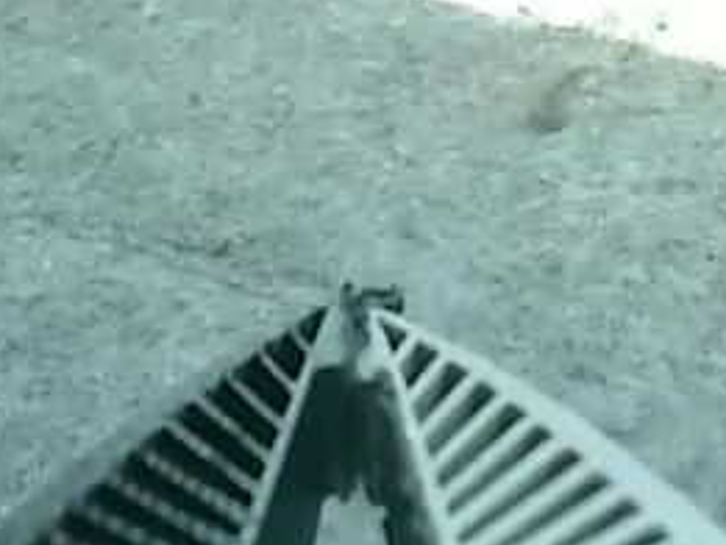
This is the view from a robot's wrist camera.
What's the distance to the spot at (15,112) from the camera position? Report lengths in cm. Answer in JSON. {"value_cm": 34.9}
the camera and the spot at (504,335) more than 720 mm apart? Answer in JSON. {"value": false}
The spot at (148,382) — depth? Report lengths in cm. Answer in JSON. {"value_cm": 29.5}
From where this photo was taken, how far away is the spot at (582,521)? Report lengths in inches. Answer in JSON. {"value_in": 3.9}
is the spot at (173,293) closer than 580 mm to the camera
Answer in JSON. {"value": true}
